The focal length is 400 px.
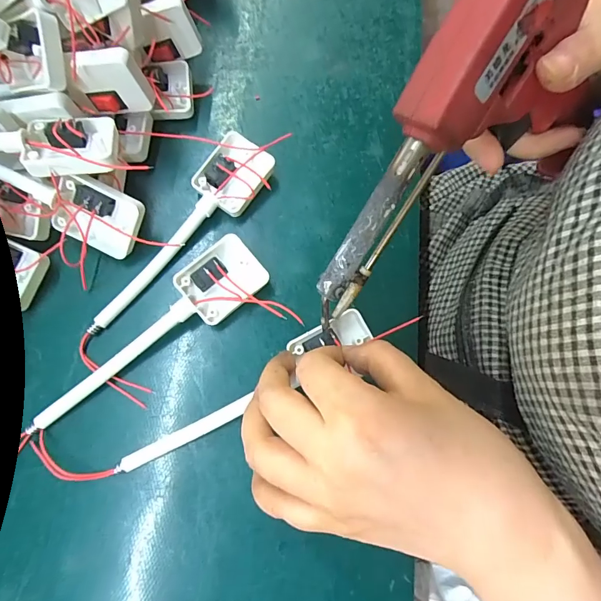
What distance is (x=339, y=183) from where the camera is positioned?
10.92 inches

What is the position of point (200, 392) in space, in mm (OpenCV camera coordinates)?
(-59, 54, 232)

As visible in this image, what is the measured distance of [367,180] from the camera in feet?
0.907

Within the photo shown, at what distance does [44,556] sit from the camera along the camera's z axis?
206 mm

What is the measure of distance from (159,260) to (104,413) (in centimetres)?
9.7

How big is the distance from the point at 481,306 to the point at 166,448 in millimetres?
234

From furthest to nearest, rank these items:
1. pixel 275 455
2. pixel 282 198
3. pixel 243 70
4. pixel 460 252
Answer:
pixel 460 252, pixel 243 70, pixel 282 198, pixel 275 455

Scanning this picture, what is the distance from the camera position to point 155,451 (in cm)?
21.7

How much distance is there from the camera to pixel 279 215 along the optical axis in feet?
0.887

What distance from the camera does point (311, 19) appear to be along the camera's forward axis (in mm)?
325

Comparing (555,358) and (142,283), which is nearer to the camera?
(555,358)

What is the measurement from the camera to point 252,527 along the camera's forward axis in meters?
0.212

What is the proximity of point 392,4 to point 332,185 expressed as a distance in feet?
0.611

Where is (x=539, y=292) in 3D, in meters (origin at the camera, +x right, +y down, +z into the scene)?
(0.106, -0.003, 0.176)

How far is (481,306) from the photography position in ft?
0.966

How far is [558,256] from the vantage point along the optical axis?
0.168 metres

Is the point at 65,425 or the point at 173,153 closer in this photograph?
the point at 65,425

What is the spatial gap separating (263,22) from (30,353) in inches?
11.83

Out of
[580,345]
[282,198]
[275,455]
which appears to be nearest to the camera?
[580,345]

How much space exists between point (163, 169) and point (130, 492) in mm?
204

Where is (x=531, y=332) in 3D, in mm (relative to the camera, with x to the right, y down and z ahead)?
(104, 14, 178)

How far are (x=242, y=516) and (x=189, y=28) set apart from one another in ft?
0.998

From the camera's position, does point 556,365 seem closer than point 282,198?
Yes
